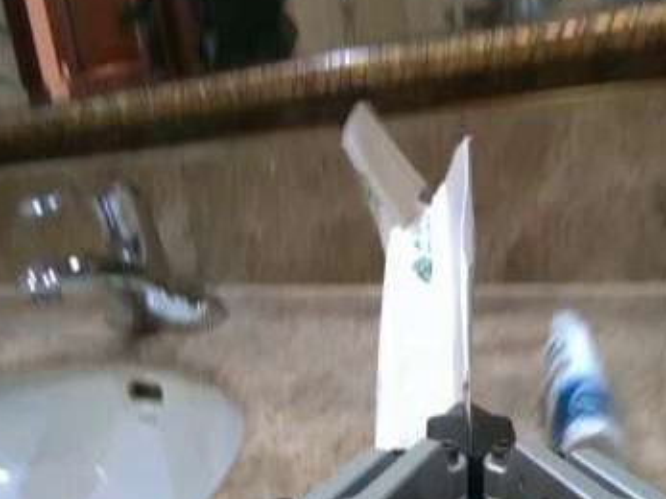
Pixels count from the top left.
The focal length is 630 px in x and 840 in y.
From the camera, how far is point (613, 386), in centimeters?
approx. 39.7 cm
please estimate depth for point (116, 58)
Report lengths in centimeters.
approx. 227.2 cm
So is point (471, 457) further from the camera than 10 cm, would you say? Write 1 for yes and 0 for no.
1
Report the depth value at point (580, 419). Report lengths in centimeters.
approx. 31.2 cm
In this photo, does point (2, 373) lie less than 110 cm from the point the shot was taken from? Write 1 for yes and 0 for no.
1
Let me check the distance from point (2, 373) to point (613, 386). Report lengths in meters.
approx. 0.605 m
